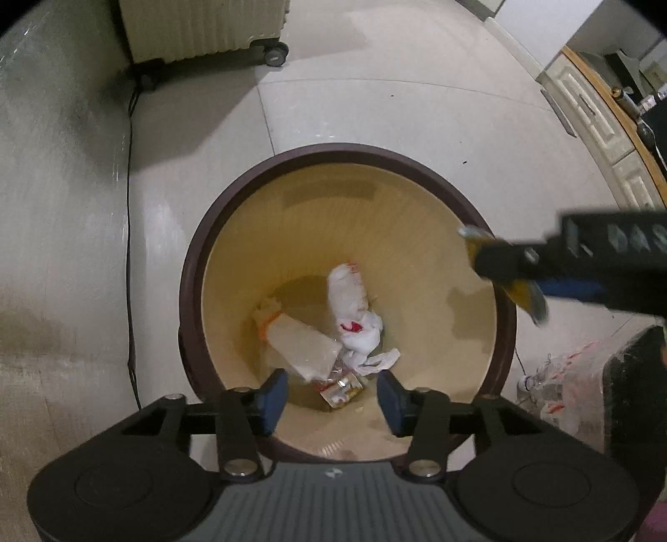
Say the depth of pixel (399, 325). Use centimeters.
That's 40.3 centimeters.
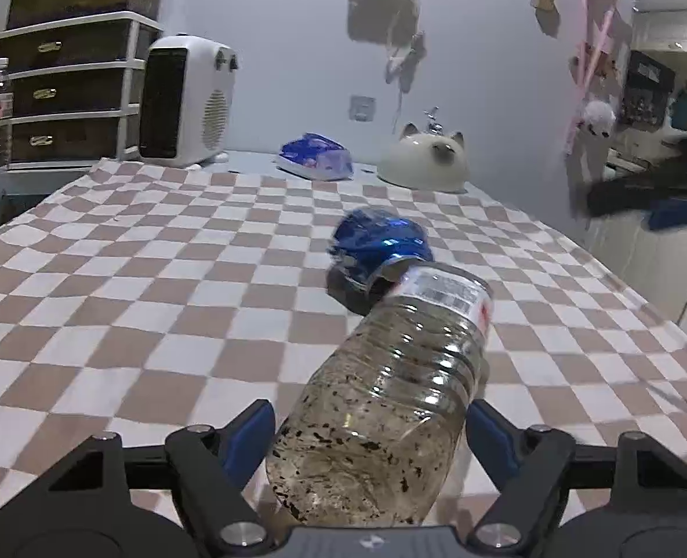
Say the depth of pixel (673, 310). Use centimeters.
That's 172.2 centimeters.
